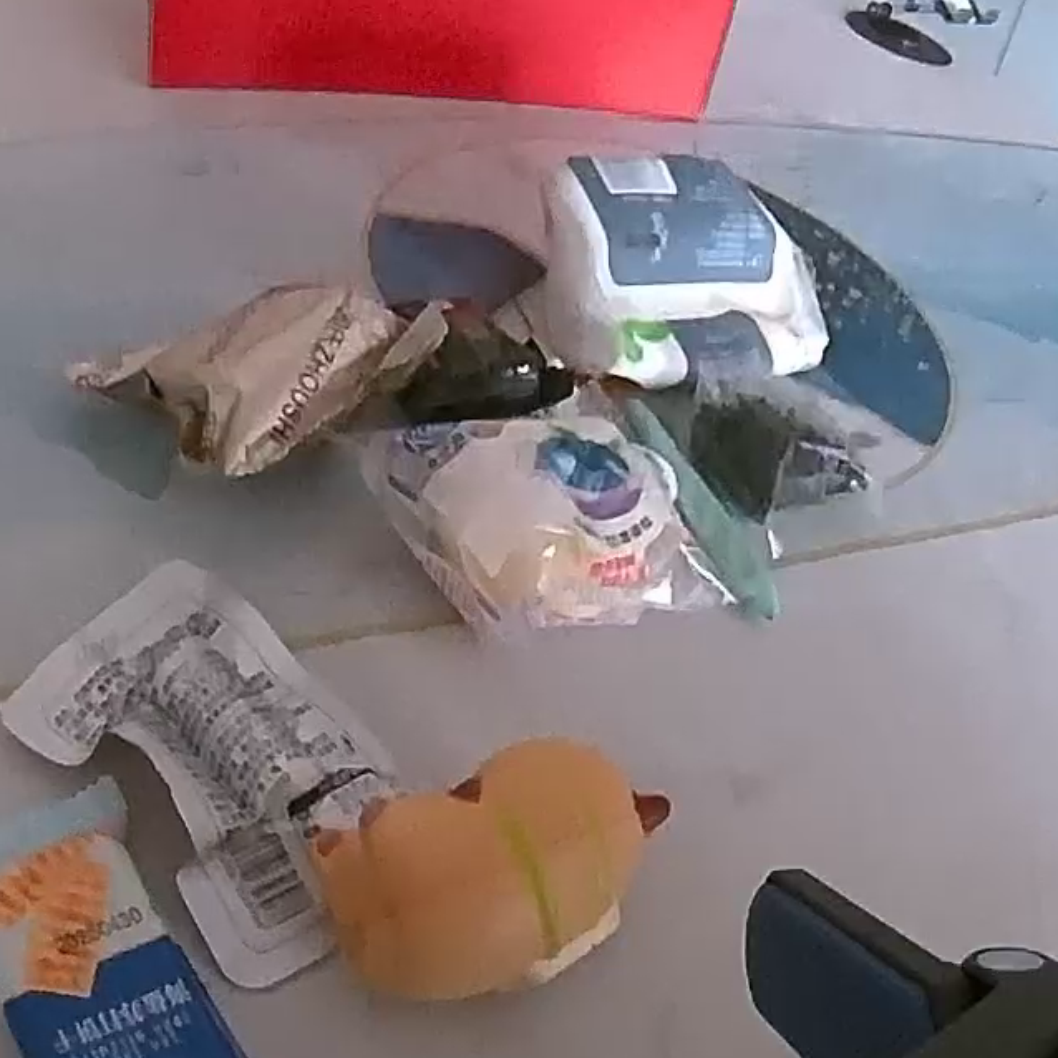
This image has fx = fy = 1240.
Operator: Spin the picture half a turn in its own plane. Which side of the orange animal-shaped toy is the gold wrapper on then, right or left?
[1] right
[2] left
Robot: 1
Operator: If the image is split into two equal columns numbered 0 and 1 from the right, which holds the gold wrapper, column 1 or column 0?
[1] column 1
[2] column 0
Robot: 1
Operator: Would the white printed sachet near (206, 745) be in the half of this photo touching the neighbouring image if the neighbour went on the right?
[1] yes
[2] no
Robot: 2
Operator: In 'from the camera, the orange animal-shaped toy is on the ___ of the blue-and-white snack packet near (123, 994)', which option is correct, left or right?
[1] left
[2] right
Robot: 2
